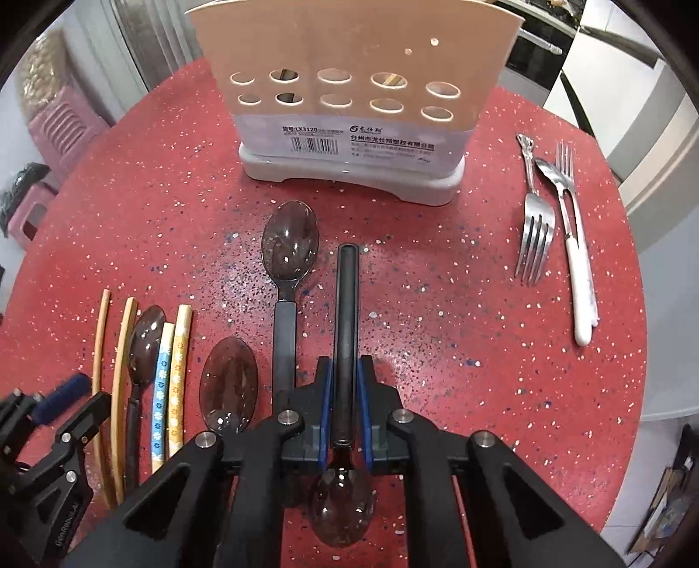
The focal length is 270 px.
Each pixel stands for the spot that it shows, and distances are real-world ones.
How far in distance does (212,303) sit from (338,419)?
95 millimetres

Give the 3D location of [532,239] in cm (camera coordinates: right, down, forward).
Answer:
(12.3, -3.8, 13.8)

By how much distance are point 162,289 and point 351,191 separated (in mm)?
141

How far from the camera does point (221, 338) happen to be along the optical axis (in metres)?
0.136

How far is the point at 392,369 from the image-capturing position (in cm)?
12.9

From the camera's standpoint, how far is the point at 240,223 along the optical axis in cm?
16.1

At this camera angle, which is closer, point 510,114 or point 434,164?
point 434,164

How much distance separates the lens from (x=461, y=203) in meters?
0.164

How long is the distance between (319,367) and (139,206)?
0.211 meters

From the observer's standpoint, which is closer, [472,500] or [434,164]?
[472,500]

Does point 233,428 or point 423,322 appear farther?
point 423,322

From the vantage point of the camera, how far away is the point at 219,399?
0.368 ft

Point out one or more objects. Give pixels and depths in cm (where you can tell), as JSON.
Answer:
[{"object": "dark see-through spoon", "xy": [347, 297]}, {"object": "white-handled utensil", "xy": [579, 279]}, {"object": "beige utensil holder", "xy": [349, 109], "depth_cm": 10.8}]

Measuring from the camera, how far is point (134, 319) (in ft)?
0.462

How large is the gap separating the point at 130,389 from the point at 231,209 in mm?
139

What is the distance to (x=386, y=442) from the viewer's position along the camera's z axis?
72 millimetres

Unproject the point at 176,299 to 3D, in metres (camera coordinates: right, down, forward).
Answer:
(-0.103, 0.001, 0.145)

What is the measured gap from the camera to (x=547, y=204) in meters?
0.141
